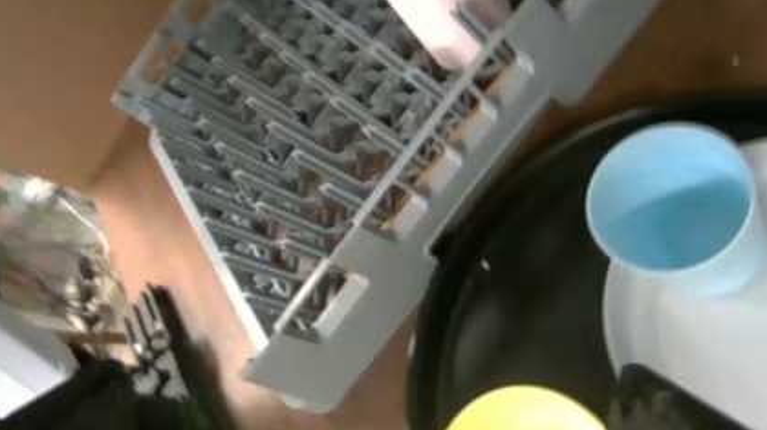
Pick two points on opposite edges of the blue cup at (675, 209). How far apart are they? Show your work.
Actual span ~ 8.0 cm
Endpoints: (675, 123), (675, 284)
Span in the image = 284 - 123 = 161 px
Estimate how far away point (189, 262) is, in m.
0.703
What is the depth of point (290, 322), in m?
0.429
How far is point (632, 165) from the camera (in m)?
0.316
